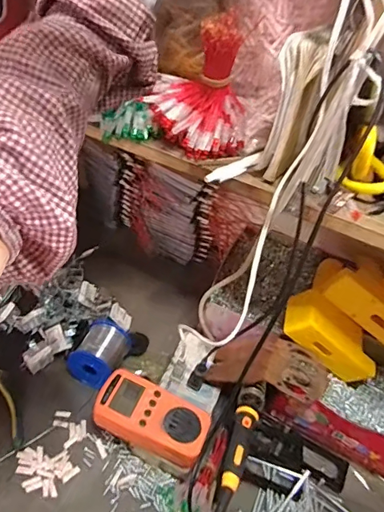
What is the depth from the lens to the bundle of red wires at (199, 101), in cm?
42.7
